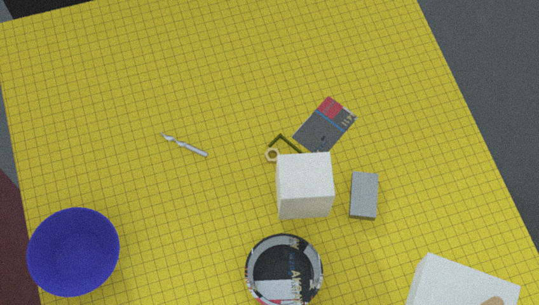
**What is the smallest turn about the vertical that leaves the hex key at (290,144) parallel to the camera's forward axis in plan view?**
about 51 degrees

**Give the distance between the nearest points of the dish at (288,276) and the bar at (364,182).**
about 6.8 cm

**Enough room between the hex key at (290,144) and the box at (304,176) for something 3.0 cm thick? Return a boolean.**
false

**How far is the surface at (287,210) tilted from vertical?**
about 0 degrees

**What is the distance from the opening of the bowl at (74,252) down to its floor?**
about 2.9 cm

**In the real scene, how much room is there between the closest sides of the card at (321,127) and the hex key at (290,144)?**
about 0.7 cm

